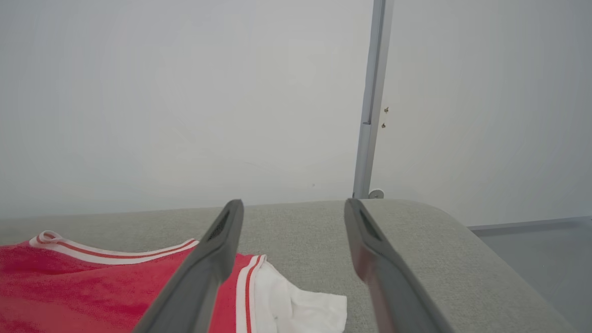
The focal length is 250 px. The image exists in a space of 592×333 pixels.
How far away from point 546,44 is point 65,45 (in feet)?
3.602

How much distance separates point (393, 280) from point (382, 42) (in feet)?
1.983

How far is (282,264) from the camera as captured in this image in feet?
0.948

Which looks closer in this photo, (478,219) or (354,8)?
(354,8)

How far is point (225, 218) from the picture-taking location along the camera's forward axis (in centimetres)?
9.3

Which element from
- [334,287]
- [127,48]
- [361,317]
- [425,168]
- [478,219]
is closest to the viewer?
[361,317]

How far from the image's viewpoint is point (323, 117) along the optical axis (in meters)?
0.564

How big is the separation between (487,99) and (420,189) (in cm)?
29.3

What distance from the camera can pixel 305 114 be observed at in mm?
555

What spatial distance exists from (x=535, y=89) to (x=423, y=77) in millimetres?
355

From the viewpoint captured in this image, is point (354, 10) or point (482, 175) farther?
point (482, 175)

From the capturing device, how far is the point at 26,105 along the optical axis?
461 millimetres

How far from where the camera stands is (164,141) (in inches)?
20.80

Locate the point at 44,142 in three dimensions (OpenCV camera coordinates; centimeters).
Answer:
(-52.2, -5.1, 48.8)

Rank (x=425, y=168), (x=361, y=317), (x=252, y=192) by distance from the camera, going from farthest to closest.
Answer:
(x=425, y=168) > (x=252, y=192) > (x=361, y=317)

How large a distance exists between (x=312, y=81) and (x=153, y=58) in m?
0.312

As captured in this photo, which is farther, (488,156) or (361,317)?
(488,156)

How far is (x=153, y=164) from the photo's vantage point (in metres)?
0.541

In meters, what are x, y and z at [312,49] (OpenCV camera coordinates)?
(0.034, -0.233, 0.514)

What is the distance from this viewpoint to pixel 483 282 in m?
0.281

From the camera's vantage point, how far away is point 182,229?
0.353 meters

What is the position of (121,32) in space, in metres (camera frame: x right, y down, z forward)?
(-0.318, -0.245, 0.452)

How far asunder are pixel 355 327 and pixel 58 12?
668 millimetres
